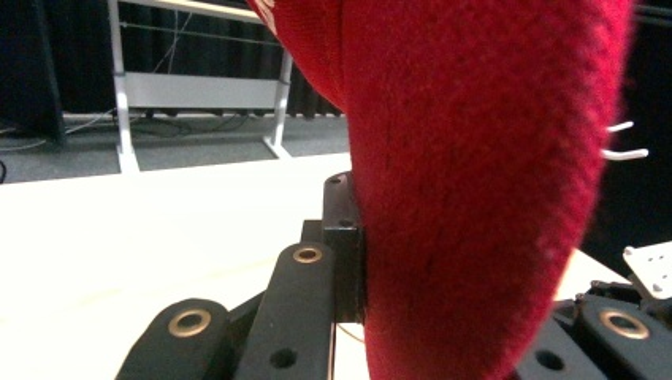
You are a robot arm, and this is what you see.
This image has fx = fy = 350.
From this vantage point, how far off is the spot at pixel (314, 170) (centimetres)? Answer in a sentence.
In this image, the depth of the spot at pixel (314, 170) is roughly 55.6 centimetres.
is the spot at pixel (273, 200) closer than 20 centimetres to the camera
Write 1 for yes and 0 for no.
0
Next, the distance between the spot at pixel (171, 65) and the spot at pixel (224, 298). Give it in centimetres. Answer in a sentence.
A straight line from the spot at pixel (171, 65) to the spot at pixel (224, 298) would be 171.0 centimetres long.
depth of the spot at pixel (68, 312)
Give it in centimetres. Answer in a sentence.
The camera sees the spot at pixel (68, 312) at a depth of 25.9 centimetres.
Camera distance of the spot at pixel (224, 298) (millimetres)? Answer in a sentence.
The depth of the spot at pixel (224, 298) is 302 millimetres.
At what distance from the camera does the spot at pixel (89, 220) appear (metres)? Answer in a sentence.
Seen from the camera, the spot at pixel (89, 220) lies at a depth of 0.347 metres.
